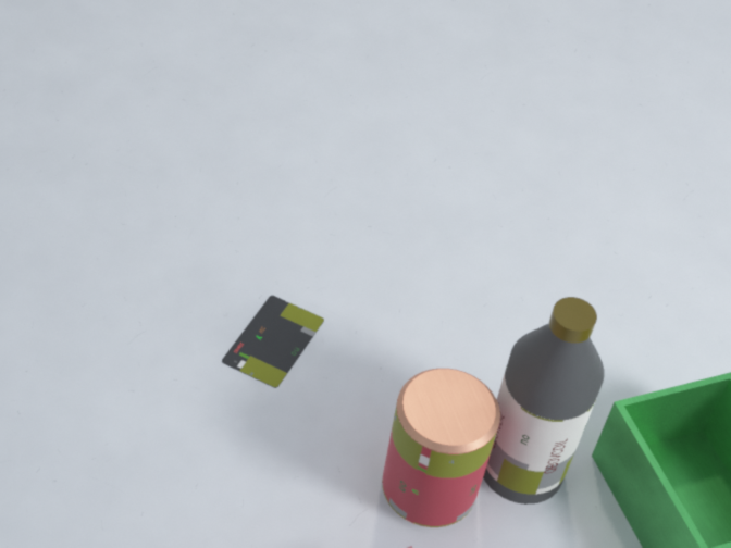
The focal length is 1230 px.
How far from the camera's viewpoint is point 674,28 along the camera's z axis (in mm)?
1381

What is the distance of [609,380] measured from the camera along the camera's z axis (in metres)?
1.043

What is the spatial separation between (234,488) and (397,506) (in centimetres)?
12.6

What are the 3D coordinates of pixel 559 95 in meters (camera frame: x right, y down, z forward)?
(0.202, -0.186, 1.286)

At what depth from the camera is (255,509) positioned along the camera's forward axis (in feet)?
3.044

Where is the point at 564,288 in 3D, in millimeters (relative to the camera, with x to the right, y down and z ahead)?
(178, 13, 1107)

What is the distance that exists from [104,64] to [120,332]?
354mm

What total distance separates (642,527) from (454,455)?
7.06 inches

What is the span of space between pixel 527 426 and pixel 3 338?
1.441 ft

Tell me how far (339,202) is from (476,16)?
0.337 metres

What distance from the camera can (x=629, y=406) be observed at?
93.6 cm

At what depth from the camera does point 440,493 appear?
89.0cm

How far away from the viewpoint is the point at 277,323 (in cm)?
104.8

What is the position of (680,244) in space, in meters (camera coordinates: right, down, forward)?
(0.294, -0.028, 1.158)

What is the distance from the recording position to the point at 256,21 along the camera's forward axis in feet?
4.341

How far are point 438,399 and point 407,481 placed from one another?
68 millimetres

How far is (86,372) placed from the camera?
996 mm

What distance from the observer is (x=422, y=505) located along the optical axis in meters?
0.906
